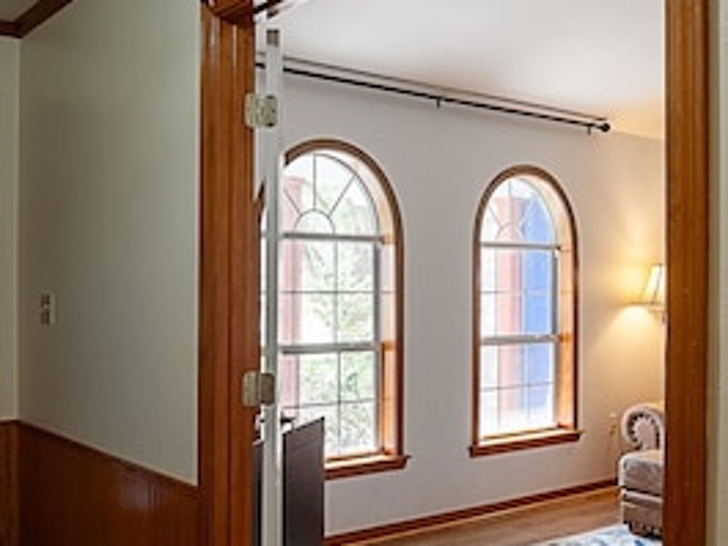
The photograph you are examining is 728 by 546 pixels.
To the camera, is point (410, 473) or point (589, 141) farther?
point (589, 141)

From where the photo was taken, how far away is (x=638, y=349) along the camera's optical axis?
6762 millimetres

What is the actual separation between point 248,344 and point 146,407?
1.63 ft

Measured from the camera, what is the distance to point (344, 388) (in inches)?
201

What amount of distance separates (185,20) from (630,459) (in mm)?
3847

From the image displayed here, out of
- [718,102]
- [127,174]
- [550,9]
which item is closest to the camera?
[718,102]

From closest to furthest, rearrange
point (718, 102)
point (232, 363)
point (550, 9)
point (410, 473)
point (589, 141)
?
point (718, 102)
point (232, 363)
point (550, 9)
point (410, 473)
point (589, 141)

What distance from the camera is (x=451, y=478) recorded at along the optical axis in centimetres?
545

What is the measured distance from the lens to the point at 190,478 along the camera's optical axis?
250 cm

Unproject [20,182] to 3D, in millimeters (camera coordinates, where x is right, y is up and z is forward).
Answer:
(-1434, 380, 3658)

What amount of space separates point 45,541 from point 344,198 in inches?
98.9

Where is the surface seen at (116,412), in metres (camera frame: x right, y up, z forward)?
(-0.81, -0.46, 2.89)

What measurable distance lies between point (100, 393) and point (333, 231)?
2.25 meters

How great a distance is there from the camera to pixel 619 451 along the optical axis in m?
6.61

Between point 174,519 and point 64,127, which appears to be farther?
point 64,127

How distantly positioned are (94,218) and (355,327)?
2.31 meters

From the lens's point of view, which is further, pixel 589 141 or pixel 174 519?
pixel 589 141

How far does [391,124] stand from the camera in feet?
17.0

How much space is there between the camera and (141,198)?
2.78 m

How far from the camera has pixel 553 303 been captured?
633 centimetres

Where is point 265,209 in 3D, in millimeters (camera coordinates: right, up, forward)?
(-293, 181, 2627)

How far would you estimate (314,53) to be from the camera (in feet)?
15.1

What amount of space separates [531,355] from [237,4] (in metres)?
4.27
